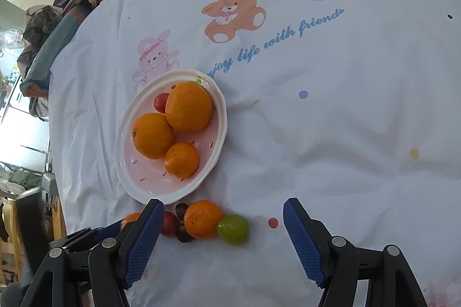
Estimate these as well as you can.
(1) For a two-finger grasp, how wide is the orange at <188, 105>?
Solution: 6 cm
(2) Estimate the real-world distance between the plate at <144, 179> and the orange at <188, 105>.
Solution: 13 cm
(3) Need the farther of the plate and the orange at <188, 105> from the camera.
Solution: the plate
